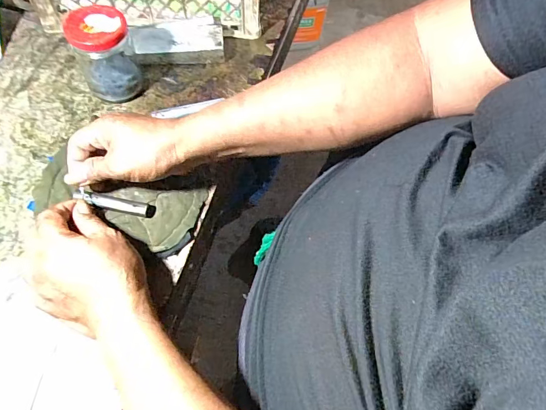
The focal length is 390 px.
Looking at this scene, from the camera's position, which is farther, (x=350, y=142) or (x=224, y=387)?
(x=224, y=387)

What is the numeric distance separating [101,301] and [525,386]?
0.946ft

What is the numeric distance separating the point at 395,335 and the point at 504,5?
0.21 meters

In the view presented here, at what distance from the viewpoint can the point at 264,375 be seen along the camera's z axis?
306mm

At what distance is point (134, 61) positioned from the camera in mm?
480

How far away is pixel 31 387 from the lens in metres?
0.33

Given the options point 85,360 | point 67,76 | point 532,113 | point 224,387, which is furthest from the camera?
point 224,387

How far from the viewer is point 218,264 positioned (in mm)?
953

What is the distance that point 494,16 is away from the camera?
0.24 meters

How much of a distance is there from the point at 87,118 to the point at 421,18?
0.38 m

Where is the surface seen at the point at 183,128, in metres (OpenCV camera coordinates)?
(-0.083, -0.071, 0.360)

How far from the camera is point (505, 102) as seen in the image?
22.6 cm

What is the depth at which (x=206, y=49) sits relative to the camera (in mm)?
509

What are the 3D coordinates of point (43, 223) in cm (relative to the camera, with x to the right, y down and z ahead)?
(-20.0, 1.6, 33.6)

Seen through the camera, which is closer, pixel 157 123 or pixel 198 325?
pixel 157 123

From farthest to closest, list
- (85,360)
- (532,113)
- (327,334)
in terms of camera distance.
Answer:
(85,360), (327,334), (532,113)

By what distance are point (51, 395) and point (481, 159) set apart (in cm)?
37.5

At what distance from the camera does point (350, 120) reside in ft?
1.10

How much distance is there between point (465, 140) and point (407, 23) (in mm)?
117

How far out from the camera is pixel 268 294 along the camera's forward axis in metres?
0.33

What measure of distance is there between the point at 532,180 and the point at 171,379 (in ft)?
0.82

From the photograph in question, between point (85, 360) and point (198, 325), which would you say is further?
point (198, 325)

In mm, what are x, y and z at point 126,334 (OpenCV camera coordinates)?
(-114, 100, 298)
